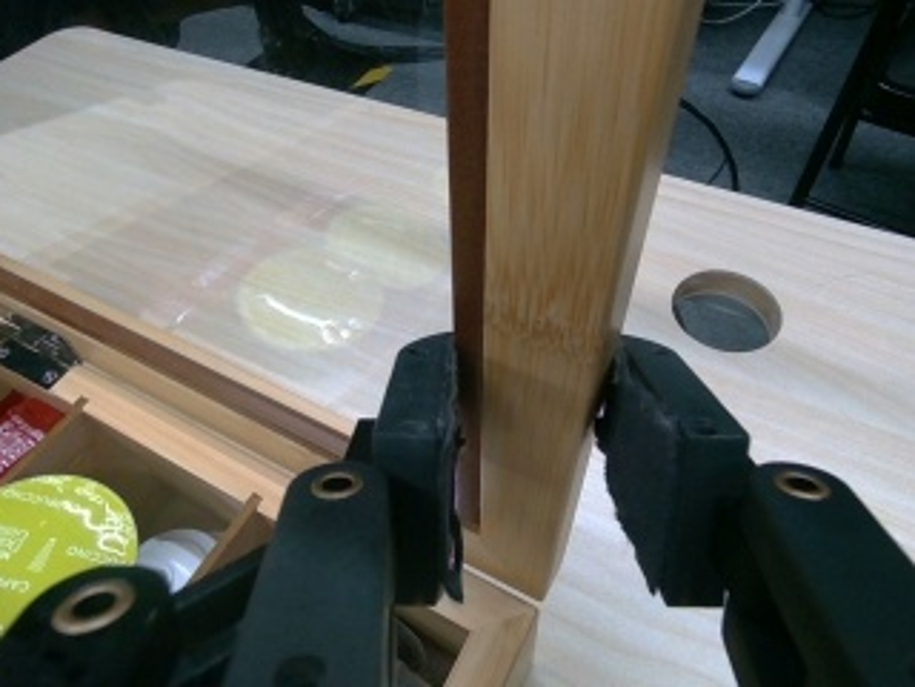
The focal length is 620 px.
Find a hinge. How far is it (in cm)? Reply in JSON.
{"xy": [32, 350], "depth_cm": 20.4}
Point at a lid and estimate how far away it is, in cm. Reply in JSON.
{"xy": [167, 198], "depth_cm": 36.2}
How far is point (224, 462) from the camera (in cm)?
17.5
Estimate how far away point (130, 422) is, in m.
0.18
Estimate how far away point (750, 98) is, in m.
1.45
